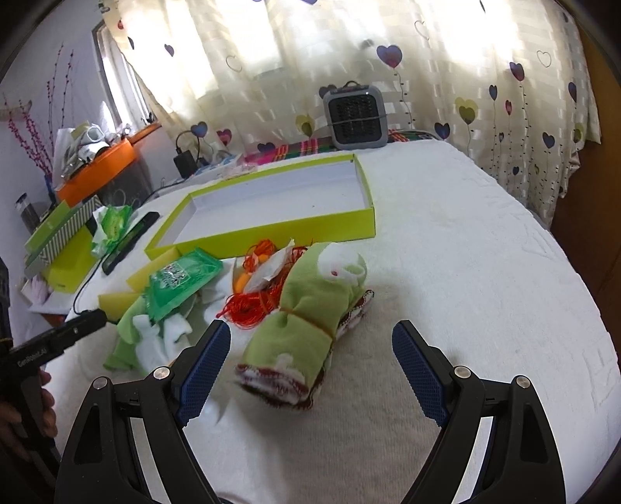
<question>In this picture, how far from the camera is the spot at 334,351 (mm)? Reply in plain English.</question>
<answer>The distance from the camera to the spot at 334,351 is 154 mm.</answer>
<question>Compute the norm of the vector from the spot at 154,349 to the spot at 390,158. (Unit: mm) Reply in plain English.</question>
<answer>Measured point to point, the spot at 154,349 and the spot at 390,158 are 410 mm apart.</answer>
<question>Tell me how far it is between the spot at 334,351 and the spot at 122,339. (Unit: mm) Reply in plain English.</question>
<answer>Measured point to point, the spot at 334,351 and the spot at 122,339 are 165 mm apart.</answer>
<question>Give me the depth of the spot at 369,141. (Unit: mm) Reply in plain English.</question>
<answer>From the viewpoint of this photo, the spot at 369,141 is 414 mm away.</answer>
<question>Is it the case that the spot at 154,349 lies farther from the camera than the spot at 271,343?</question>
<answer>Yes.</answer>
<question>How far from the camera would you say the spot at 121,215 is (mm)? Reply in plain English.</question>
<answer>The depth at the spot at 121,215 is 434 mm.</answer>
